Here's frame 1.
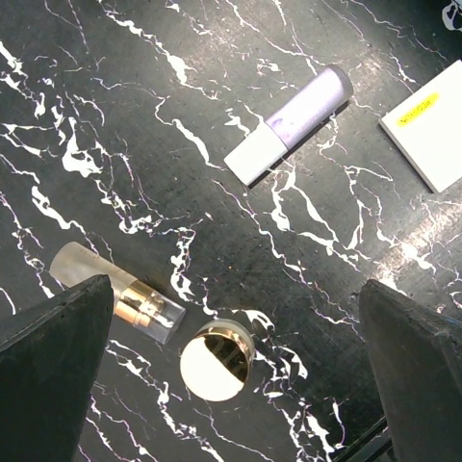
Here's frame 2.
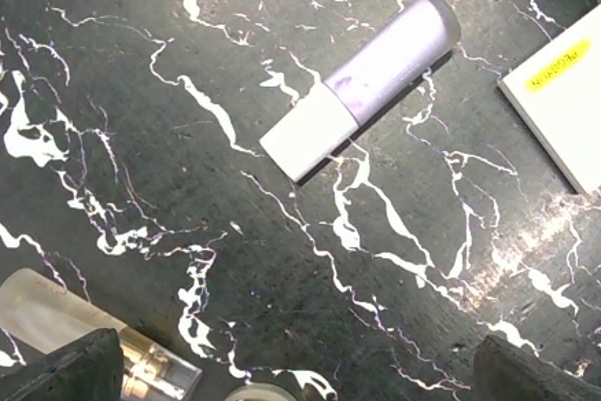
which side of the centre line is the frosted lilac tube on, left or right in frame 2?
right
